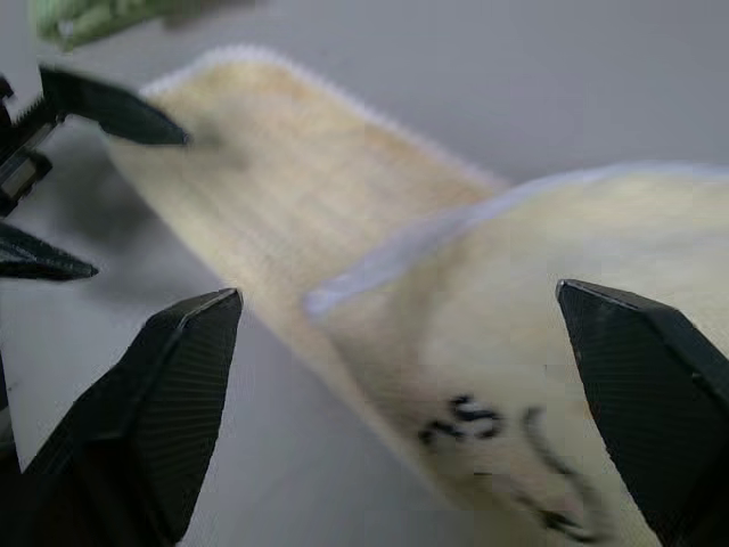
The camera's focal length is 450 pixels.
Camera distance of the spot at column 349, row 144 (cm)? 23.6 cm
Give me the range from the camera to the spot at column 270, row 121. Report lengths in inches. 10.0 in
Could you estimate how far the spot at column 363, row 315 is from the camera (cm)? 17.0 cm
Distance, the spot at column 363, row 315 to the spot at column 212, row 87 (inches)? 7.4 in
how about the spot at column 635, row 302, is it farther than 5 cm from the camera Yep
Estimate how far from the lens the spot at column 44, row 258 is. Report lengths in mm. 163 mm
